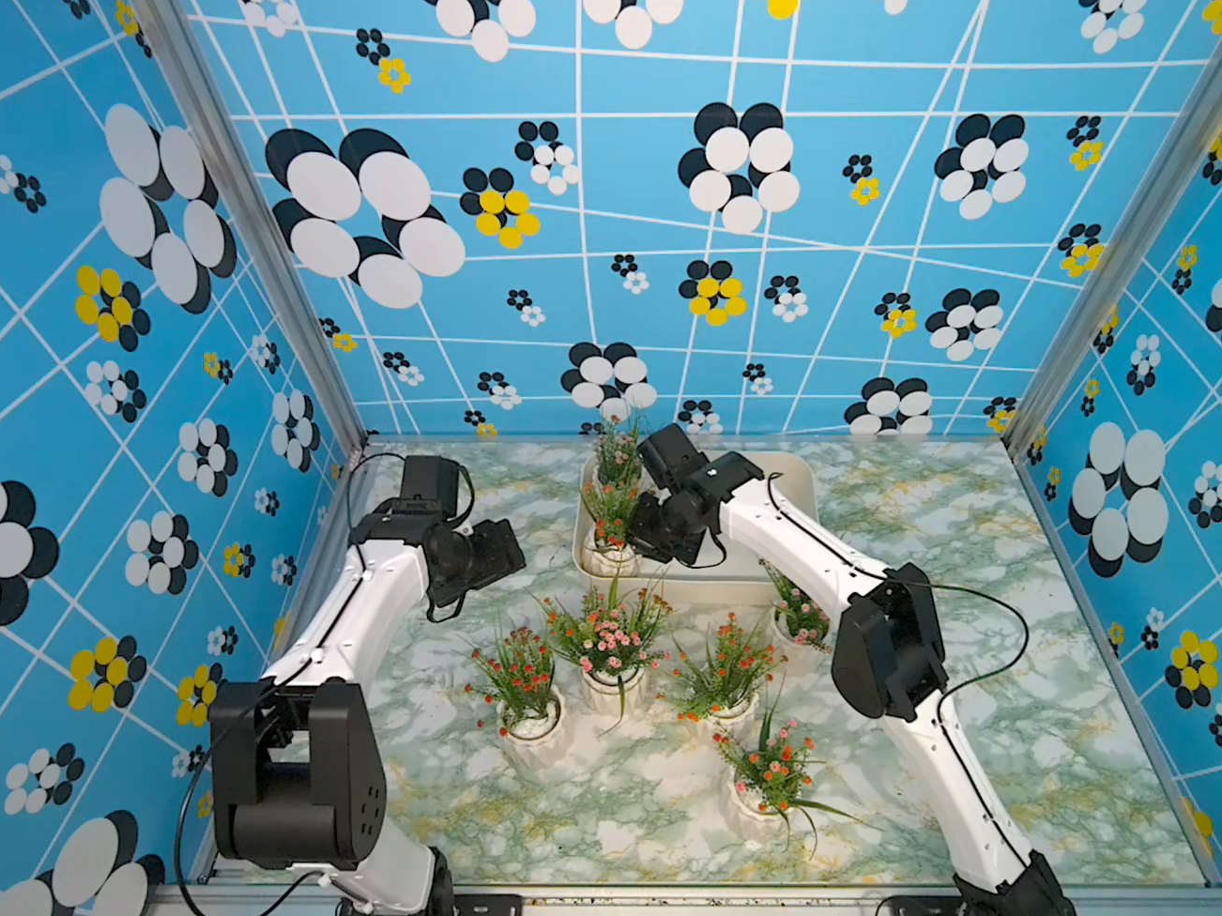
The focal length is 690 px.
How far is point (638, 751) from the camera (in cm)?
88.9
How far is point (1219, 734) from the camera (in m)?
0.832
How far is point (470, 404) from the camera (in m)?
1.215
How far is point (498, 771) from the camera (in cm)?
87.0
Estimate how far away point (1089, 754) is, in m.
0.876
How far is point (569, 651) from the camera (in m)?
0.845
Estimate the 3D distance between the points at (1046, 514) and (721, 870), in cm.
81.7
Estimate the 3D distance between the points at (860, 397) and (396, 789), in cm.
94.1
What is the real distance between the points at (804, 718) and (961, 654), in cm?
25.1
